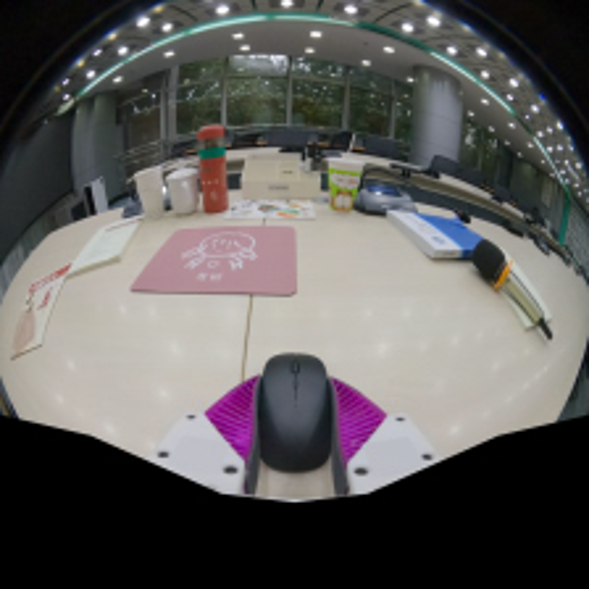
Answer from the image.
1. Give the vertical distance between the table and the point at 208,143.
About 0.178 m.
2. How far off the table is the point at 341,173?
About 0.104 m.
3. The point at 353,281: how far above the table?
About 0.000 m.
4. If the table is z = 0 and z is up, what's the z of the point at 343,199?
About 0.042 m.
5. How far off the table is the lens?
About 0.196 m.
